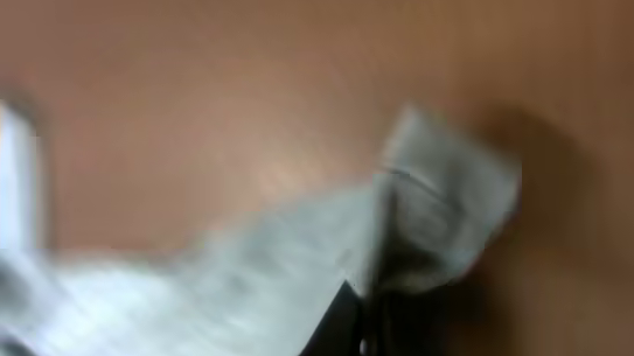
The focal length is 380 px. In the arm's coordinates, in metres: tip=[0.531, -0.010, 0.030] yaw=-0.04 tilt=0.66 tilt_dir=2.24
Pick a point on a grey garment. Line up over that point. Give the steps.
Grey garment: pixel (217, 307)
Spot straight below the gripper: (419, 267)
Gap right in the image ≈ -0.100 m
Gap up in the image ≈ -0.030 m
Image right, in the arm's axes = (cos(yaw), sin(yaw)) = (cos(-0.04), sin(-0.04)) = (0.999, -0.040)
Image up, in the arm's axes = (-sin(yaw), cos(yaw)) = (0.040, 0.999)
Move = gap right * image right + gap up * image up = -0.100 * (0.999, -0.040) + (-0.030) * (0.040, 0.999) = (-0.101, -0.026) m
Goal = tip + move = (0.531, -0.010) + (-0.101, -0.026) = (0.430, -0.036) m
Length of the move = sqrt((-0.101)^2 + (-0.026)^2) = 0.104 m
Lined up already (within 0.02 m)? 0.104 >= 0.02, so no
